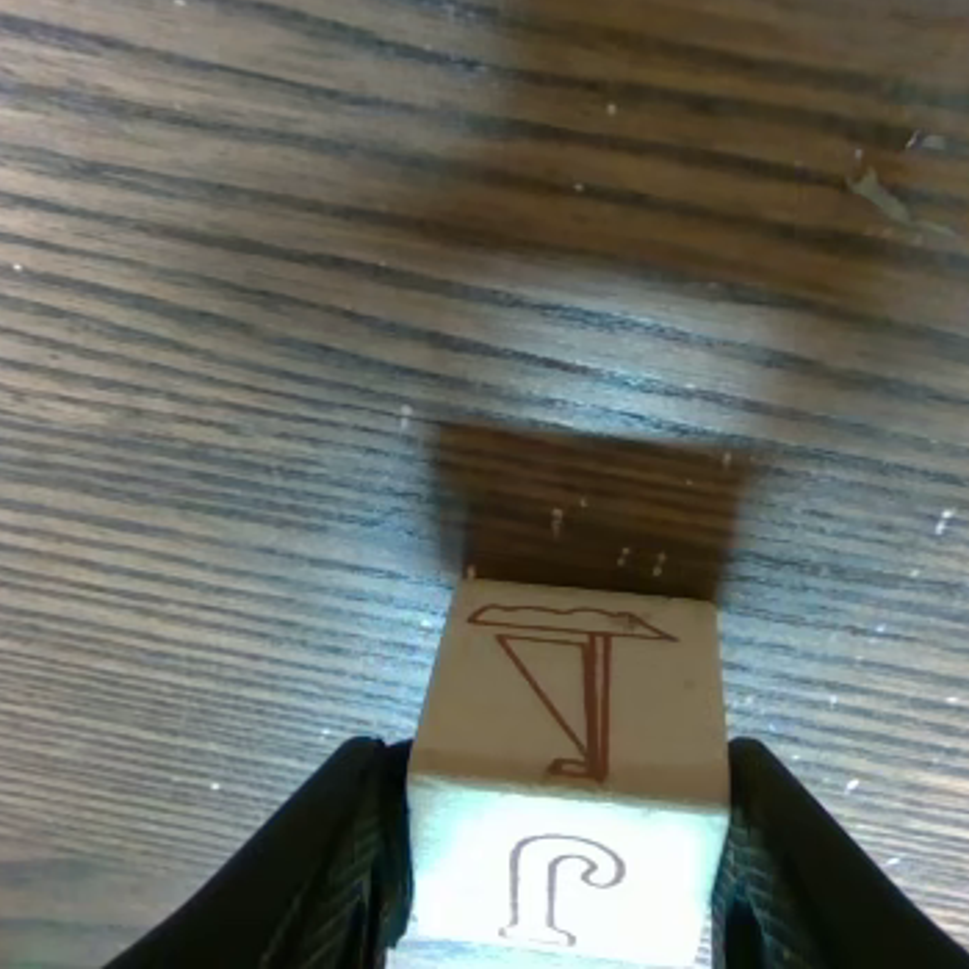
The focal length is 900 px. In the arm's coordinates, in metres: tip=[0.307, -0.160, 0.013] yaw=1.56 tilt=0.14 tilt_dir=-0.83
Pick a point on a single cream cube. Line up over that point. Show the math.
Single cream cube: pixel (571, 699)
Spot straight below the gripper: (522, 791)
Error right in the picture ≈ 0.004 m
Error up in the picture ≈ 0.012 m
Picture right, in the arm's axes = (cos(yaw), sin(yaw)) = (cos(1.56), sin(1.56)) = (0.011, 1.000)
Picture up, in the arm's axes = (-sin(yaw), cos(yaw)) = (-1.000, 0.011)
Move = error right × picture right + error up × picture up = 0.004 × (0.011, 1.000) + 0.012 × (-1.000, 0.011) = (-0.012, 0.004) m
Target = tip + move = (0.307, -0.160) + (-0.012, 0.004) = (0.295, -0.156) m
Distance to move = √((-0.012)² + 0.004²) = 0.013 m
Already lined up (within 0.02 m)? 0.013 < 0.02, so yes
